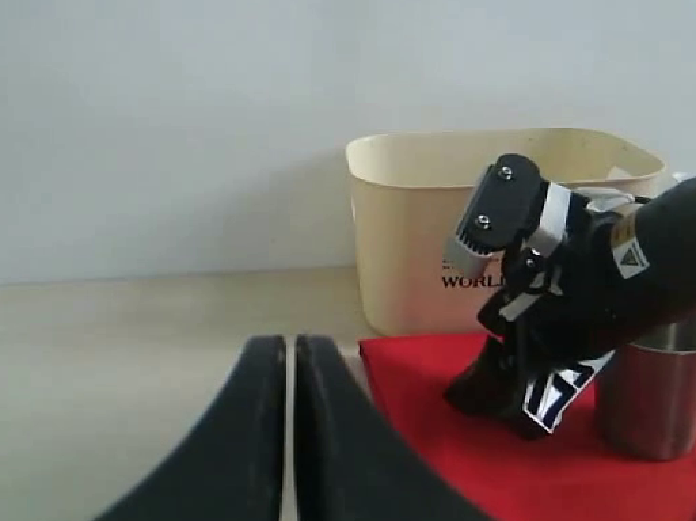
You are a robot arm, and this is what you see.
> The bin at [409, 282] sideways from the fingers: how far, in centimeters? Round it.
Right by 10 centimeters
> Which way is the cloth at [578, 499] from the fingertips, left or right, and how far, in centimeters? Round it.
Right by 16 centimeters
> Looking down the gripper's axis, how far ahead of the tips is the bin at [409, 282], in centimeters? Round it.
Around 39 centimeters
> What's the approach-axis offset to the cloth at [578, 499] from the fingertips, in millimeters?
Around 195 millimeters
